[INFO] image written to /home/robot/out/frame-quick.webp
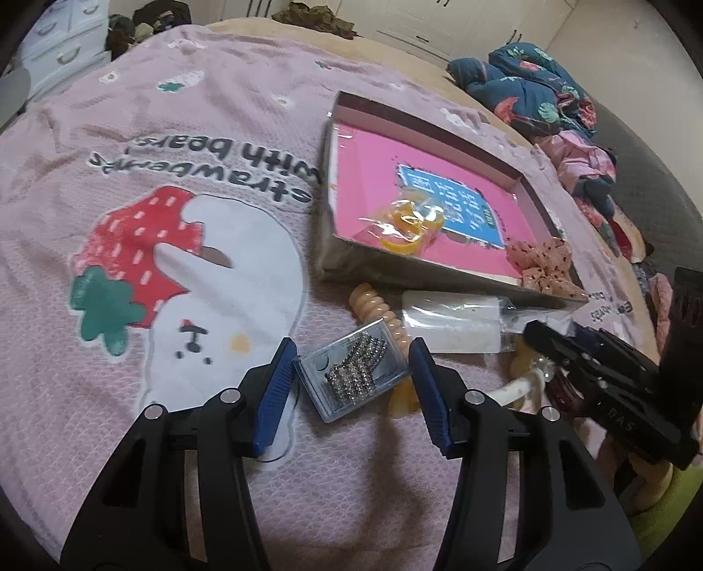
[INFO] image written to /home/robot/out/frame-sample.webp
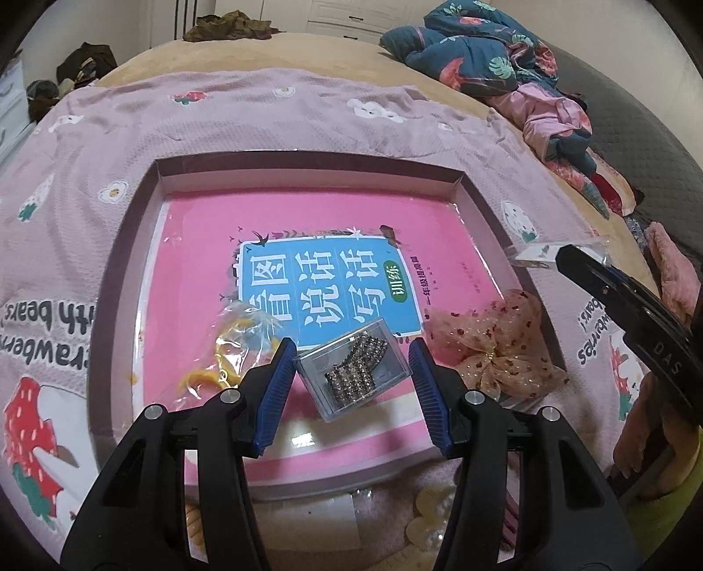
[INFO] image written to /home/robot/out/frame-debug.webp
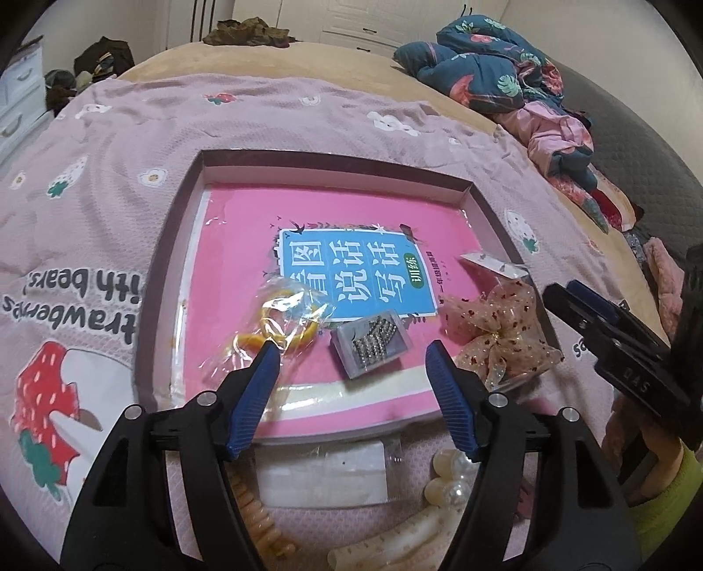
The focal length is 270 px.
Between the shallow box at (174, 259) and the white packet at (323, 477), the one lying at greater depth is the shallow box.
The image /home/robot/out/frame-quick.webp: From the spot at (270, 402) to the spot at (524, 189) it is 43.0 cm.
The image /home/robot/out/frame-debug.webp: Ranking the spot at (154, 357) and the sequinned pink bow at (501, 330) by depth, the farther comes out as the sequinned pink bow at (501, 330).
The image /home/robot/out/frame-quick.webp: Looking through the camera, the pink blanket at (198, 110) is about 19.9 cm away.
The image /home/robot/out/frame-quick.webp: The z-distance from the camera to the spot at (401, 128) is 29.2 cm.
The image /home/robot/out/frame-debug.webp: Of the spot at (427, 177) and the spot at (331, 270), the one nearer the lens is the spot at (331, 270).
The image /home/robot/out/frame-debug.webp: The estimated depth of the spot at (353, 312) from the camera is 19.4 cm.
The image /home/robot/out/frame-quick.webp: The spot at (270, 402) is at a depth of 7.9 cm.
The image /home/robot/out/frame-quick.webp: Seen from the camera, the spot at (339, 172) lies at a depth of 22.6 cm.
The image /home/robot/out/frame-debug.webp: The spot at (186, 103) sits 29.0 cm from the camera.
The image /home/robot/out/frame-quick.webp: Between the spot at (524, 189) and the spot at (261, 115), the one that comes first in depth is the spot at (261, 115).
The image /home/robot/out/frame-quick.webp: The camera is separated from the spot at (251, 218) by 16.6 cm.
